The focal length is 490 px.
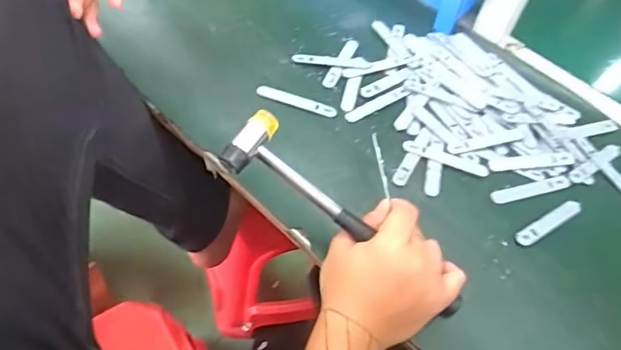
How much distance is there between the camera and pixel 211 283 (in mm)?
1136

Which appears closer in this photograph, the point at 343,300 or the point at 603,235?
the point at 343,300

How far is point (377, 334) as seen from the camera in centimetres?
40.7

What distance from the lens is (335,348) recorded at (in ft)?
1.244

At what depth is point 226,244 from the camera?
750 millimetres

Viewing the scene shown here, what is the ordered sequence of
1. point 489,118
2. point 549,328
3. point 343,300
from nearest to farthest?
point 343,300
point 549,328
point 489,118

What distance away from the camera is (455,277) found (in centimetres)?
43.1

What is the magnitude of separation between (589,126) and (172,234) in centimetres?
55.4

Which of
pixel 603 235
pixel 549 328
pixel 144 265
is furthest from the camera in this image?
pixel 144 265

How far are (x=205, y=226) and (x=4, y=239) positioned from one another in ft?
0.960

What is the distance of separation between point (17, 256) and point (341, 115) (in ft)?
1.164

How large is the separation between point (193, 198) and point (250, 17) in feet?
0.830

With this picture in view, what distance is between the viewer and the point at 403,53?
2.095 ft

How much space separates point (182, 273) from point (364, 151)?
0.775 metres

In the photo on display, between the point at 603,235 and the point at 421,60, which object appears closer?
the point at 603,235

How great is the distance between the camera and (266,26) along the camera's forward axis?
2.149 feet

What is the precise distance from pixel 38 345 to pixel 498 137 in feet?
1.688

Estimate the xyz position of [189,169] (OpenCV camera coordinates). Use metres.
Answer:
(-0.152, -0.007, 0.617)

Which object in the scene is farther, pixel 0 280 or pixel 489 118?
pixel 489 118

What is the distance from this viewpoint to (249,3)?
2.218 feet

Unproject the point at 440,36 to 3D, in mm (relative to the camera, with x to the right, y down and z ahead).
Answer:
(175, -186, 662)

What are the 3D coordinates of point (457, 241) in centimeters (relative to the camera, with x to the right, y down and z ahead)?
(14.9, 6.7, 49.6)

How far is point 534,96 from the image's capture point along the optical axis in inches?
24.11
